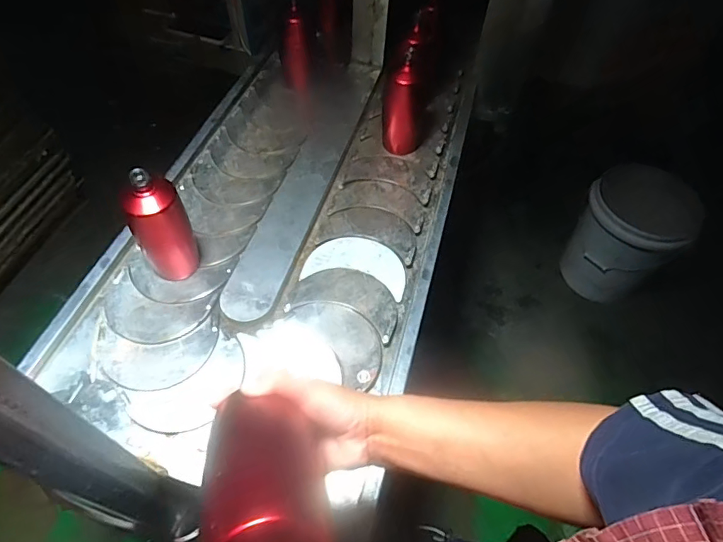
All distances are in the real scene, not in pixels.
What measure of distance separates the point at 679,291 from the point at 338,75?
1205 millimetres

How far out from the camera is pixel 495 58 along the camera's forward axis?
3.648 feet

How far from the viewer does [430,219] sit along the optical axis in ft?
2.997

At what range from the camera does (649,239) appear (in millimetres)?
1456

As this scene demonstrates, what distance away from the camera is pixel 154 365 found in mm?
726

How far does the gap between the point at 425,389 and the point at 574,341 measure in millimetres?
542

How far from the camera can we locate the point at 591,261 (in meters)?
1.588

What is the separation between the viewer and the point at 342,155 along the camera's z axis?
0.994 metres

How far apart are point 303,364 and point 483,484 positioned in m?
0.417

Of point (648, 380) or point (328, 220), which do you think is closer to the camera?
point (328, 220)

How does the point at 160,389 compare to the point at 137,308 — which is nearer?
the point at 160,389

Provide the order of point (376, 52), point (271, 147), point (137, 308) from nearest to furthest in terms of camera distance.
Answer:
point (137, 308) < point (271, 147) < point (376, 52)

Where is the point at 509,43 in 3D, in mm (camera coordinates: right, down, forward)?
(328, -504, 1078)

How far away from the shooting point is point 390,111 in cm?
95.7

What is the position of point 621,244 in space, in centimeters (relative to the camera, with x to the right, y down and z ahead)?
(80.0, -8.3, 150.1)

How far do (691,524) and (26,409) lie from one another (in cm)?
42.0

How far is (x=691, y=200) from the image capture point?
4.935 ft

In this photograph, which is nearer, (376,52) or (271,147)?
(271,147)

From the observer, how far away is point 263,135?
1039 millimetres

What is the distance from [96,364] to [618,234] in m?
1.430

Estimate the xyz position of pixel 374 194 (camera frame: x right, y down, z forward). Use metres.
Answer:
(0.025, -0.150, 0.952)

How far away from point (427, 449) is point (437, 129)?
0.826 m

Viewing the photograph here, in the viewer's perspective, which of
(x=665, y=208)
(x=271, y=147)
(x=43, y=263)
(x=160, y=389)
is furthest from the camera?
(x=43, y=263)
